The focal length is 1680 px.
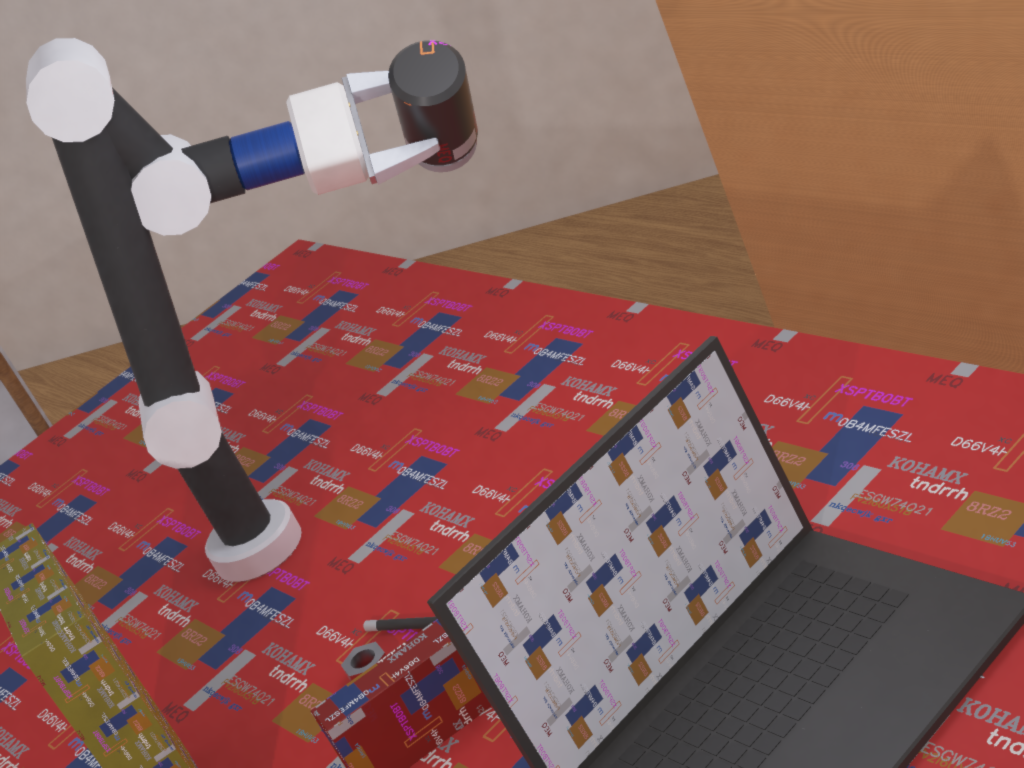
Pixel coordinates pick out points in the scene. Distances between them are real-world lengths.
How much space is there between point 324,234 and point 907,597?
3365 mm

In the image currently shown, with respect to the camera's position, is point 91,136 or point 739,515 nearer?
point 739,515

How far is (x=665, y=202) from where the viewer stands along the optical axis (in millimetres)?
4264

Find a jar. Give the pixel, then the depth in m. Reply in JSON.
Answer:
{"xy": [435, 102], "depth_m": 1.571}

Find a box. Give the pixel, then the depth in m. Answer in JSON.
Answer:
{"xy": [402, 704], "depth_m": 1.405}

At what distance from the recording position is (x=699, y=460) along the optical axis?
1.379 meters

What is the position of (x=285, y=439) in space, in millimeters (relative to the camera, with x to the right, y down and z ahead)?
(-268, 66, 1986)

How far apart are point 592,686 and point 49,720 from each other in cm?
65.4

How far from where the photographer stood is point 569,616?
4.291 ft

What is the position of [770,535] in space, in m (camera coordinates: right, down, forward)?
(0.221, 0.129, 1.432)

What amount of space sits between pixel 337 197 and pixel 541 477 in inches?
113.35

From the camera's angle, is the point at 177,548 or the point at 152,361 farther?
the point at 177,548

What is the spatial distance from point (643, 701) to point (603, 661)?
0.189 feet

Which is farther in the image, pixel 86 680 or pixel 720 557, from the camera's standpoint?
pixel 720 557

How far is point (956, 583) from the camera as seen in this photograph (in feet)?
4.393

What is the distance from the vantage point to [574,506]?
130.4 centimetres

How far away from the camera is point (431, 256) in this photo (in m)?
4.536

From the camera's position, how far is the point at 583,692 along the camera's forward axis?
1321 mm

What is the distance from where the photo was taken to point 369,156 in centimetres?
161.8
